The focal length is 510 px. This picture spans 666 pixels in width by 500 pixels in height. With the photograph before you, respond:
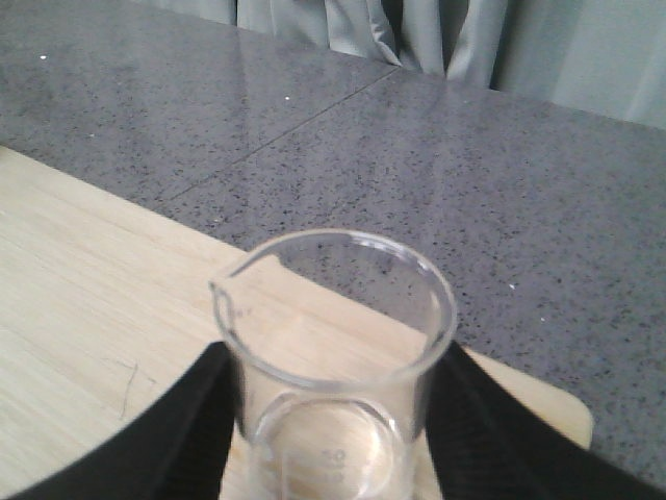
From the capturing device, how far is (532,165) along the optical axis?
33.2cm

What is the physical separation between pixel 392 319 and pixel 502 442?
92 mm

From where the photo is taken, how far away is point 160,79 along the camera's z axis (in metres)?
0.414

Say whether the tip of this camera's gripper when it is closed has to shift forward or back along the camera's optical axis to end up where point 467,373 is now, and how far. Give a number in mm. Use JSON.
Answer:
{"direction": "back", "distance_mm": 22}

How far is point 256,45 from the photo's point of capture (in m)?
0.506

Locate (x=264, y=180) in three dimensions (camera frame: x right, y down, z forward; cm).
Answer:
(-4.2, -3.4, 29.4)

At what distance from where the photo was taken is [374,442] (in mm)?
124

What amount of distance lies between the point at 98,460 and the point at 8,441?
0.299ft

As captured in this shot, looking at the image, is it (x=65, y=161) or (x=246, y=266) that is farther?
(x=65, y=161)

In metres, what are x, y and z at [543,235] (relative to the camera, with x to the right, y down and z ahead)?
(0.107, -0.002, 0.266)

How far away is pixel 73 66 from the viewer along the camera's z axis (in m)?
0.426

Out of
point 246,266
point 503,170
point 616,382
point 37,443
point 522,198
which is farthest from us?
point 503,170

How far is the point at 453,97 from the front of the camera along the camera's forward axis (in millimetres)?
424

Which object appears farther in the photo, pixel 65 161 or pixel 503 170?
pixel 503 170

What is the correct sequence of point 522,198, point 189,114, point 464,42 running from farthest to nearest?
point 464,42
point 189,114
point 522,198

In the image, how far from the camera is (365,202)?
28.2cm

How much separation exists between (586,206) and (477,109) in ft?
0.468

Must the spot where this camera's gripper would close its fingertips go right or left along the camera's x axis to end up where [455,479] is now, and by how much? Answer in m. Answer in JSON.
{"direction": "right", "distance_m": 0.021}

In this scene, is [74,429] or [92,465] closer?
[92,465]

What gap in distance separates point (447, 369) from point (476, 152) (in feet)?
0.879

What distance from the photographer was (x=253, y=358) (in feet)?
0.322

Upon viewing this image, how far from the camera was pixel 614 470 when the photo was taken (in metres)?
0.067

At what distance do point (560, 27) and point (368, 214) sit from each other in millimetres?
274

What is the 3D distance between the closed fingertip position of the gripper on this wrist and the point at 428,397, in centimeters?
2.0

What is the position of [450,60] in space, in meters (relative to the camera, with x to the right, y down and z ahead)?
(0.102, -0.161, 0.463)

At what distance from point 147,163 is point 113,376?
175 mm

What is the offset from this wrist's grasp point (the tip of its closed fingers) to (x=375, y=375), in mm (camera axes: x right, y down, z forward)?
(11, 9, 35)
